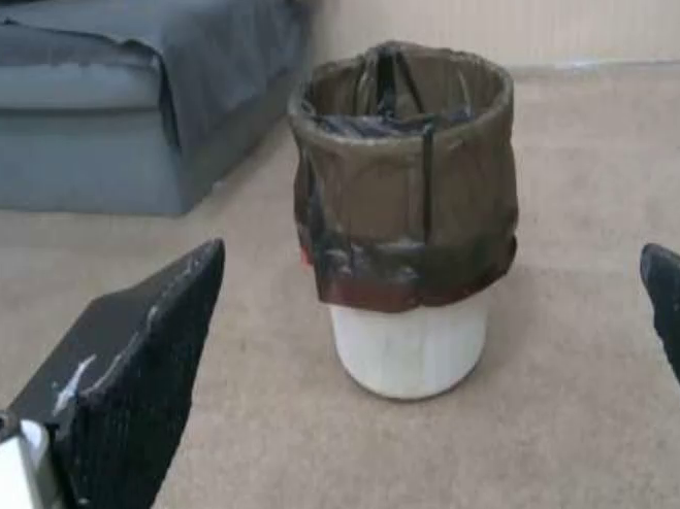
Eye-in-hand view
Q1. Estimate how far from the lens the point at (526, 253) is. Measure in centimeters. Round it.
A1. approximately 78 centimeters

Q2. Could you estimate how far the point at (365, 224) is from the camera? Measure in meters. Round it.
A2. approximately 0.49 meters

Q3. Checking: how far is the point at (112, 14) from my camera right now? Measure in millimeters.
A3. approximately 966 millimeters

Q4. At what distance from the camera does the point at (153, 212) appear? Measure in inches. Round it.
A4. approximately 41 inches

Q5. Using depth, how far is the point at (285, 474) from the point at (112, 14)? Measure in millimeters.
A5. approximately 754 millimeters

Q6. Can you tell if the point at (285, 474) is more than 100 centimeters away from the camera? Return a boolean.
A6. false

